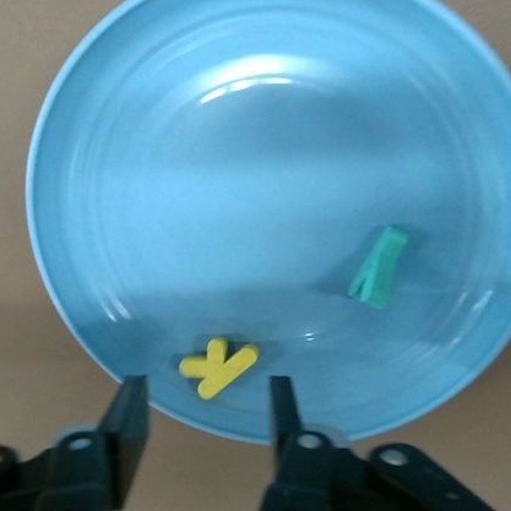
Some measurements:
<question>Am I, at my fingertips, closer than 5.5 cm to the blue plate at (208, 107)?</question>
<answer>nope</answer>
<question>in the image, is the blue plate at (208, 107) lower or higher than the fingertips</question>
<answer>higher</answer>
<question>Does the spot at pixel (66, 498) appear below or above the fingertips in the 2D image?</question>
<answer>below</answer>
